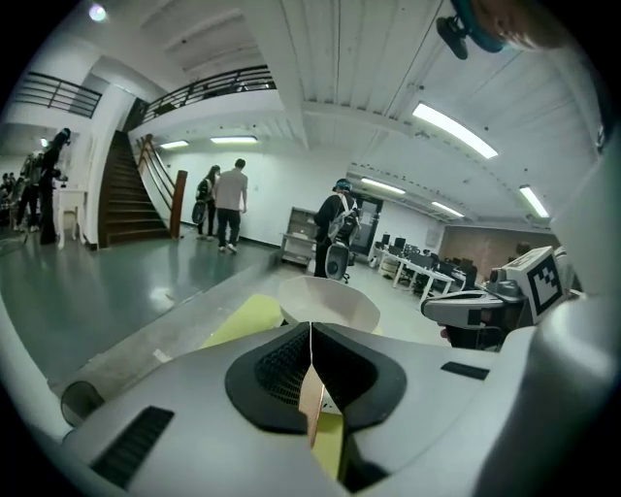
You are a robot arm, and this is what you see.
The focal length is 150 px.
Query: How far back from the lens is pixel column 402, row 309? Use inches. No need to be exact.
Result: 92 in
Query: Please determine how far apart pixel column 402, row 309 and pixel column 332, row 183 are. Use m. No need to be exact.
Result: 2.97 m
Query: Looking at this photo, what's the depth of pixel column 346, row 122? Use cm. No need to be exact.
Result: 203 cm
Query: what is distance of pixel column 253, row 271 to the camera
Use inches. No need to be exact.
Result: 83 in
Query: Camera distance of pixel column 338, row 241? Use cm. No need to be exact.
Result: 176 cm
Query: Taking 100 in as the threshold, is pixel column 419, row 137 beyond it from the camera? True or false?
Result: false
